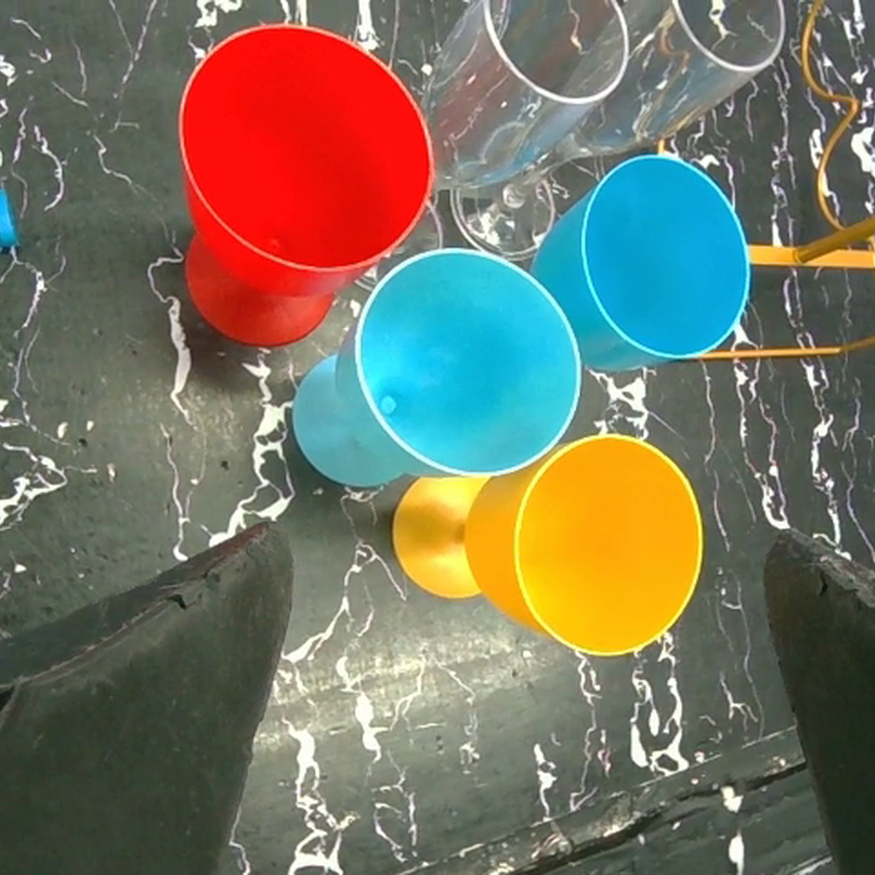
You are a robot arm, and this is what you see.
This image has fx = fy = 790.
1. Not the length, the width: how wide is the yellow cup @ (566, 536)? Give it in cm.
Around 7.4 cm.
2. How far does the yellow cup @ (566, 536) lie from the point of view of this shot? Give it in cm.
Around 36.4 cm.
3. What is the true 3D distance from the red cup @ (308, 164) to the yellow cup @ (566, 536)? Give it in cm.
Around 19.5 cm.
